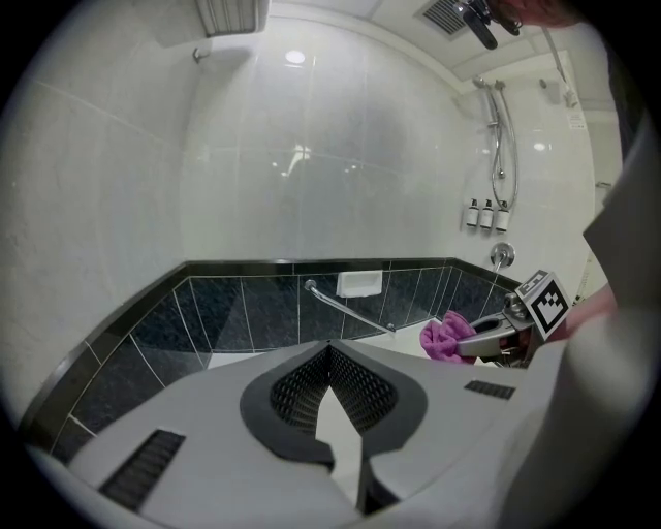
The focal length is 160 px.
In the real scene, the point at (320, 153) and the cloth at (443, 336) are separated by 62.7 centimetres, point to point.
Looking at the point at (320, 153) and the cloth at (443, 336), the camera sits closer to the cloth at (443, 336).
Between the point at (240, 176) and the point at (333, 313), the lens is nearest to the point at (240, 176).
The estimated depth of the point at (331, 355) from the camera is 9.8 centimetres.
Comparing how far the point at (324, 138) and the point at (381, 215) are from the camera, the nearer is the point at (324, 138).
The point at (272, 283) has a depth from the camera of 59.7 centimetres.
